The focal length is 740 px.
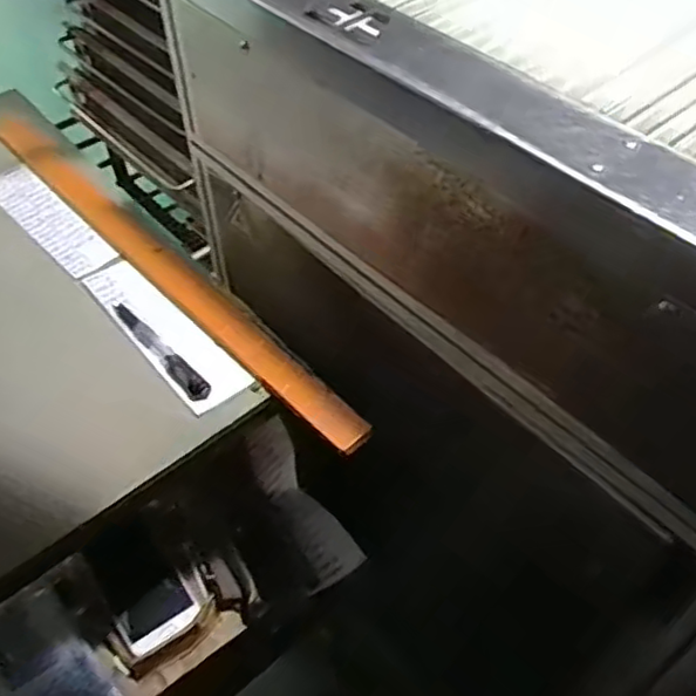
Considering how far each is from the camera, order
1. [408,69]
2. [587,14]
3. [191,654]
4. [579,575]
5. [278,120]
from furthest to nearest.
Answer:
1. [579,575]
2. [191,654]
3. [278,120]
4. [587,14]
5. [408,69]

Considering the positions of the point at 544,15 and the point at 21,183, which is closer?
the point at 544,15

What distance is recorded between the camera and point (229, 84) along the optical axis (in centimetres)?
61.7

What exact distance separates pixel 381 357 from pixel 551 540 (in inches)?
11.69

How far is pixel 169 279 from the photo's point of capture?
730 mm

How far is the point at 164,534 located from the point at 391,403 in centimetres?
34.0

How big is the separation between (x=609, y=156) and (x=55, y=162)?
2.279 ft

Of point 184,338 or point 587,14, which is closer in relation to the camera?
point 587,14

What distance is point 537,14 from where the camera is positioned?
512mm

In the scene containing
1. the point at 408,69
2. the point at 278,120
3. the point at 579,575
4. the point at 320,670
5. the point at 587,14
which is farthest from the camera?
the point at 320,670

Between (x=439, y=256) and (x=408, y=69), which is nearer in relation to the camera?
(x=408, y=69)

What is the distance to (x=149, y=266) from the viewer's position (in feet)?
2.43

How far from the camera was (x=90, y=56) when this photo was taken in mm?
1138

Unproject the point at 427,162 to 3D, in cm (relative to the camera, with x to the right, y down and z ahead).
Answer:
(5.1, -11.9, 47.4)

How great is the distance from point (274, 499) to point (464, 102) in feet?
1.67

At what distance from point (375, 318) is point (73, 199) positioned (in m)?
0.38

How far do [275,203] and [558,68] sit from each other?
264mm

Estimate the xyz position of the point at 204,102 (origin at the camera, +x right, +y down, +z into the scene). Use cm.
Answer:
(-12.9, -22.0, 66.4)

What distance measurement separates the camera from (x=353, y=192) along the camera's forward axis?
55.0 cm

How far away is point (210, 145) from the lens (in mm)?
681

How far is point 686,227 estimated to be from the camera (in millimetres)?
357

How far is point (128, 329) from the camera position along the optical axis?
0.69 meters

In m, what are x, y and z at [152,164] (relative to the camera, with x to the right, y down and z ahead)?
(-0.346, -0.326, 1.315)
